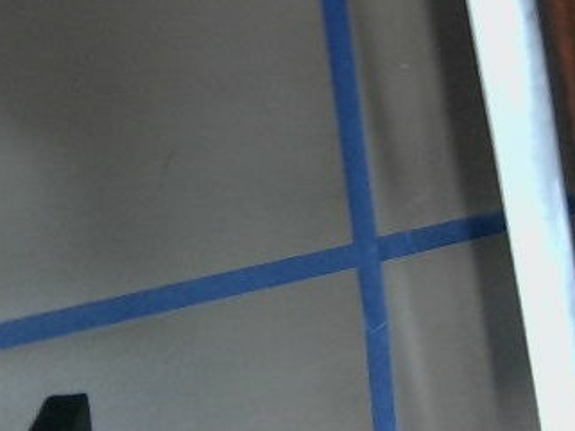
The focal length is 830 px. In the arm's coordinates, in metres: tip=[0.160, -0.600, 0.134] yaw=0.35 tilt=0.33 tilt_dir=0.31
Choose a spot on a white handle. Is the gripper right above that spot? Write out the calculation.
White handle: pixel (523, 177)
Spot straight below the gripper: (179, 225)
Gap right in the picture ≈ 0.044 m
Gap up in the picture ≈ 0.041 m
Picture right, in the arm's axes = (cos(yaw), sin(yaw)) = (cos(0.35), sin(0.35)) = (0.939, 0.343)
Picture up, in the arm's axes = (-sin(yaw), cos(yaw)) = (-0.343, 0.939)
Move = gap right × picture right + gap up × picture up = 0.044 × (0.939, 0.343) + 0.041 × (-0.343, 0.939) = (0.027, 0.054) m
Target = tip + move = (0.160, -0.600) + (0.027, 0.054) = (0.187, -0.546) m
Distance to move = √(0.027² + 0.054²) = 0.060 m
Lined up (within 0.02 m)? 0.060 ≥ 0.02, so no
